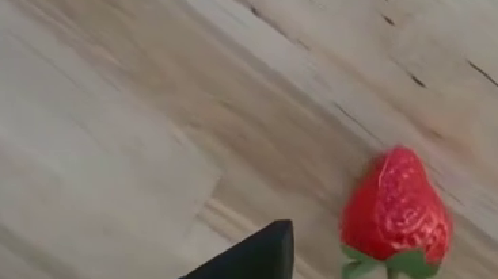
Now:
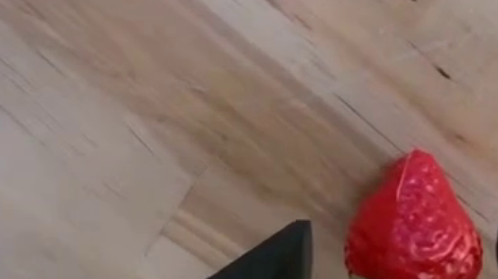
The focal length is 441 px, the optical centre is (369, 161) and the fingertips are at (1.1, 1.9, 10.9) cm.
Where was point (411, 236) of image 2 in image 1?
[387, 214]
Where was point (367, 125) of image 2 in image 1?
[358, 126]
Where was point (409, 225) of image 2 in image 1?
[386, 206]
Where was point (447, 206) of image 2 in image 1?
[419, 190]
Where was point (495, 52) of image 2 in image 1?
[461, 62]
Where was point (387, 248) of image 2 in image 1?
[370, 224]
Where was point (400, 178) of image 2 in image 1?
[383, 168]
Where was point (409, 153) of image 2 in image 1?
[391, 148]
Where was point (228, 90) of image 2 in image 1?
[248, 101]
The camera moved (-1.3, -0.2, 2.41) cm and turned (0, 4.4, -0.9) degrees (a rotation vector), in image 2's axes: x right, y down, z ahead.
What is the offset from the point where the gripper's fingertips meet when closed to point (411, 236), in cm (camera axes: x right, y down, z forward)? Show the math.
In image 1: (387, 214)
Lens distortion: small
With the camera's turn undone = (387, 214) rotated by (0, -4.4, 0.9) degrees = (352, 214)
Shift in x = 352 − 411 = -59 px
Pixels from centre = 352 − 369 = -17 px
Depth = (focal length × move right − pixels from centre × move ahead) / shift = (441 × (-1.3) − (-17) × 2.41) / (-59) = (-573.3 − (-40.97)) / (-59) = -532.33 / (-59) = 9.0 cm
Right of the camera = (x − centre x) × depth / focal length = (411 − 369) × 9.0 / 441 = 0.9 cm
Down from the camera = (y − centre y) × depth / focal length = (236 − 161) × 9.0 / 441 = 1.5 cm
From the fingertips = (right, down, depth) − fingertips = (0.9, 1.5, 9.0) − (1.1, 1.9, 10.9) = (-0.2, -0.4, -1.9) cm
Between the fingers? yes
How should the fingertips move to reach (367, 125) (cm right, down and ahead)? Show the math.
In image 1: (358, 126)
Lens distortion: small
With the camera's turn undone = (358, 126) rotated by (0, -4.4, 0.9) degrees = (325, 125)
Shift in x = 325 − 367 = -42 px
Pixels from centre = 325 − 369 = -44 px
Depth = (focal length × move right − pixels from centre × move ahead) / shift = (441 × (-1.3) − (-44) × 2.41) / (-42) = (-573.3 − (-106.04)) / (-42) = -467.26 / (-42) = 11.1 cm
Right of the camera = (x − centre x) × depth / focal length = (367 − 369) × 11.1 / 441 = -0.1 cm
Down from the camera = (y − centre y) × depth / focal length = (125 − 161) × 11.1 / 441 = -0.9 cm
From the fingertips = (right, down, depth) − fingertips = (-0.1, -0.9, 11.1) − (1.1, 1.9, 10.9) = (-1.2, -2.8, 0.2) cm
Between the fingers? no
